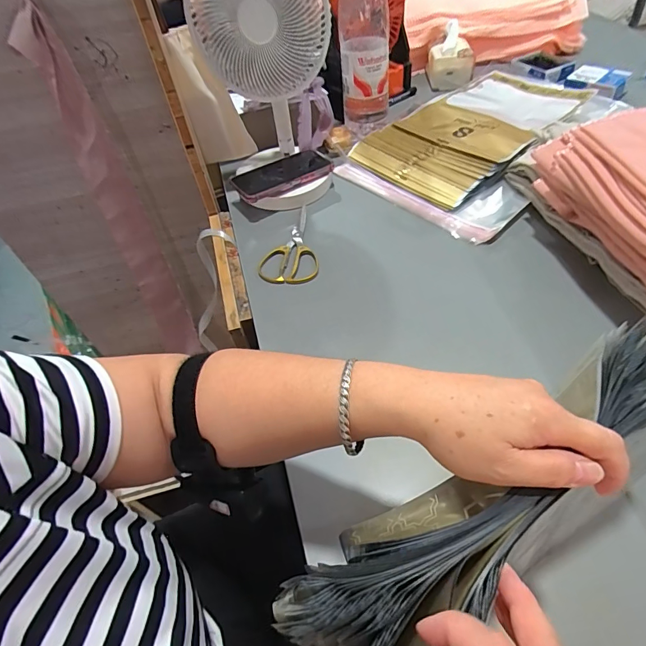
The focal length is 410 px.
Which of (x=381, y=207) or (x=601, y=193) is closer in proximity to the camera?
(x=601, y=193)

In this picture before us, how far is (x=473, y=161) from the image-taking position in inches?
28.00

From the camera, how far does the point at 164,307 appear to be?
842mm

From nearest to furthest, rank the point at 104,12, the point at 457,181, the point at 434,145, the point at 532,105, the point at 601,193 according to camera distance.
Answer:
1. the point at 601,193
2. the point at 104,12
3. the point at 457,181
4. the point at 434,145
5. the point at 532,105

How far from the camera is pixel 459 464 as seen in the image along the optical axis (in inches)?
8.58

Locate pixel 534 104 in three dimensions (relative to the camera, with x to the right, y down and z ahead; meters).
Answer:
(0.445, -0.451, 0.851)

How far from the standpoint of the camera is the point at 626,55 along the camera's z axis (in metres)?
1.354

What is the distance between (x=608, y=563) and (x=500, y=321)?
11.62 inches

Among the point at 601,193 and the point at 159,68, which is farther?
the point at 159,68

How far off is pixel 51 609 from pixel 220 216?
2.060 ft

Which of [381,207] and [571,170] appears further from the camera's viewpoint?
[381,207]

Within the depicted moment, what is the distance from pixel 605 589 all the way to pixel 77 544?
40.9 centimetres

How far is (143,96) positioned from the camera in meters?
0.622

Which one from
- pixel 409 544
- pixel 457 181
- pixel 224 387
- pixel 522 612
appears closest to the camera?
pixel 522 612

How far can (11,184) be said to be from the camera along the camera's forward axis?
678mm

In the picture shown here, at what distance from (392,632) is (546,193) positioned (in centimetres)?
61.3

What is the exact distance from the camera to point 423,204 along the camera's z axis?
683 mm

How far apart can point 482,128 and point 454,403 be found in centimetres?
73.1

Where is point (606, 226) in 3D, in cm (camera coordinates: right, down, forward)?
(35.5, -11.8, 49.4)

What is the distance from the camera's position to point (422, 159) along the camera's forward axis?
741 mm

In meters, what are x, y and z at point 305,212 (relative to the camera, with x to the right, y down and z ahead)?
(-0.025, -0.184, 0.709)

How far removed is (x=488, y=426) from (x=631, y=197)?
1.348ft

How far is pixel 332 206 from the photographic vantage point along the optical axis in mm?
718
